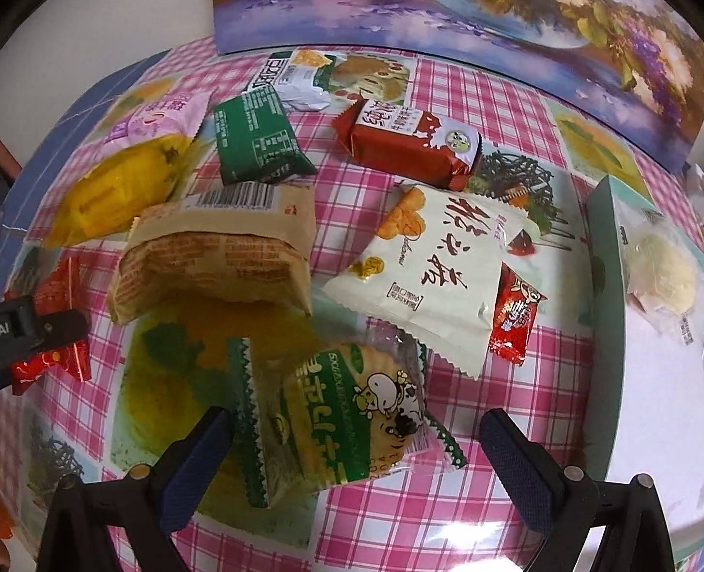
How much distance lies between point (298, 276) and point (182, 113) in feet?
0.545

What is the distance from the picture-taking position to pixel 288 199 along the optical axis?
0.118m

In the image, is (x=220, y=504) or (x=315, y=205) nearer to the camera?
(x=220, y=504)

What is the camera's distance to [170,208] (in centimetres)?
10.5

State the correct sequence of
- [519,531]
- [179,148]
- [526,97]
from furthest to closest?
[526,97], [179,148], [519,531]

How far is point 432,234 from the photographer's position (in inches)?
4.58

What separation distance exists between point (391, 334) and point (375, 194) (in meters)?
0.078

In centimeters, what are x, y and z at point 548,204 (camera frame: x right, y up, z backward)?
(12.2, 5.5, -15.3)

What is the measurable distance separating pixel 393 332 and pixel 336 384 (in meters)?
0.034

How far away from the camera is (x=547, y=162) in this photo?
16.8 centimetres

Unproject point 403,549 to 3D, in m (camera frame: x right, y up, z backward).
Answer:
(0.022, -0.109, -0.087)

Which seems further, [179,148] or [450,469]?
[179,148]

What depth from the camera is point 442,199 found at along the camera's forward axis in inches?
4.95

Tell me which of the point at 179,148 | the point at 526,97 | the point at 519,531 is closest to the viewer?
the point at 519,531

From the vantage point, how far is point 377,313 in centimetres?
10.3

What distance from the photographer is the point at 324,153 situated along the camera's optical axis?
0.551 feet

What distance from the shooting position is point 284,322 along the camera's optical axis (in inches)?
5.01

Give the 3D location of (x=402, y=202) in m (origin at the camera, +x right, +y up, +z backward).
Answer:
(0.021, 0.036, -0.123)

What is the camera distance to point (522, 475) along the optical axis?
0.065 m

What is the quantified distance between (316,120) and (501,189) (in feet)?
0.419

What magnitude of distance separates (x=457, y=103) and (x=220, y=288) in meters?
0.212

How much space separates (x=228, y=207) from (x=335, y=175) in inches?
2.82
